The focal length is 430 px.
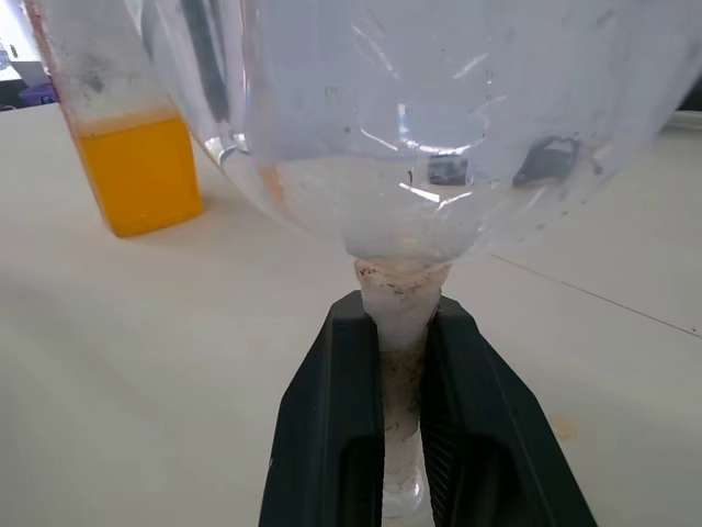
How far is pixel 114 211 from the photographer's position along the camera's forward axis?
0.865 ft

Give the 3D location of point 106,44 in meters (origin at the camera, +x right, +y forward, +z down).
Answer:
(-0.130, 0.233, -0.118)

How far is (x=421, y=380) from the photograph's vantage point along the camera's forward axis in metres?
0.078

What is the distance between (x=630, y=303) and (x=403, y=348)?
0.166m

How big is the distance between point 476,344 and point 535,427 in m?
0.015

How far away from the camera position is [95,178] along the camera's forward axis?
10.00 inches

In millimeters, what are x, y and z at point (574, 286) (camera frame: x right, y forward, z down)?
(108, 204, 11)

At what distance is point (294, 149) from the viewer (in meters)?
0.062

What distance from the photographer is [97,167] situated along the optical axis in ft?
0.825

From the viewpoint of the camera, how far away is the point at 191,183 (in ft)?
0.928

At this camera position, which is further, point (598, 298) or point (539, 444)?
point (598, 298)

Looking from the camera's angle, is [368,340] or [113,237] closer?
[368,340]

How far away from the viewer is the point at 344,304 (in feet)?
0.259

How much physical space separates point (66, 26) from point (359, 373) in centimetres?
25.3

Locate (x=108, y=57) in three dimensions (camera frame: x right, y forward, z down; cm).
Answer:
(-13.1, 23.6, -11.2)

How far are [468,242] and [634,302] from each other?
0.565 feet

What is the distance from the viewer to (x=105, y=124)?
0.809ft

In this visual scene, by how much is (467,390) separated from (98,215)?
283mm

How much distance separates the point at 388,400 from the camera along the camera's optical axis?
79 millimetres
